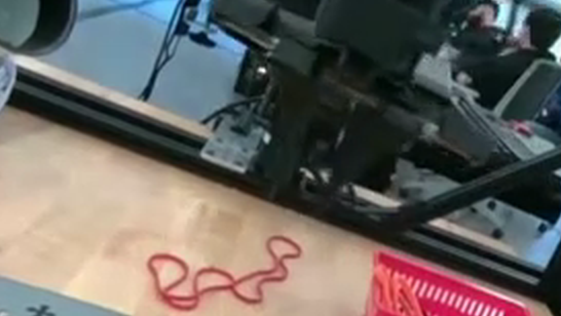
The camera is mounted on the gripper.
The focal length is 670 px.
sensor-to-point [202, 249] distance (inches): 23
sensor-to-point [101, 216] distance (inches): 23
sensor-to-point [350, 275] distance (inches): 25
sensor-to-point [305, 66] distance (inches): 16
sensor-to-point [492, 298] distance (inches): 22
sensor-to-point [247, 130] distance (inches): 34
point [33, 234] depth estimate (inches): 21
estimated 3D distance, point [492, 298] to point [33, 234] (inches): 15
